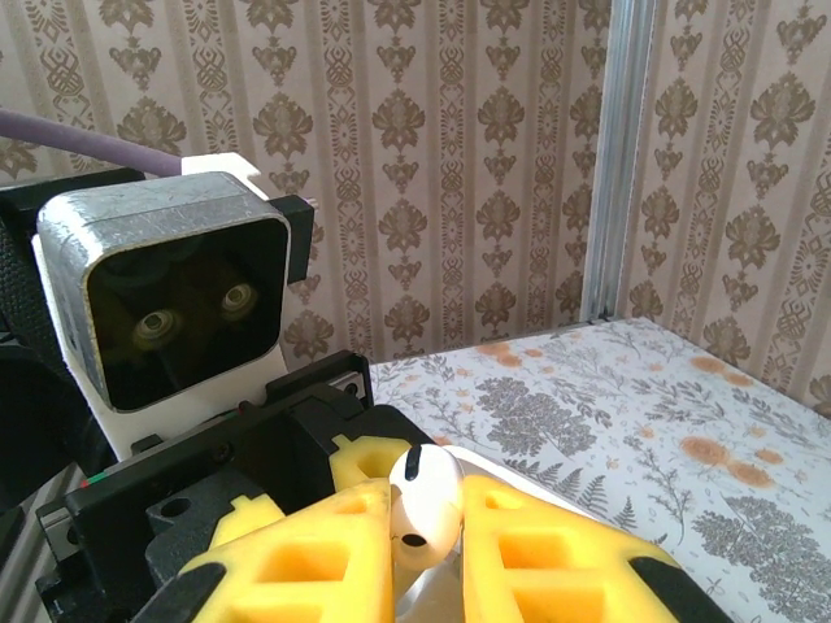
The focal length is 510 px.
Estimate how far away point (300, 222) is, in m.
0.128
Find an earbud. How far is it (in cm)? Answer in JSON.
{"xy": [425, 479], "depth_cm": 8.7}
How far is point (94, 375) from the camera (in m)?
0.099
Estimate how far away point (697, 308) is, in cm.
66.4
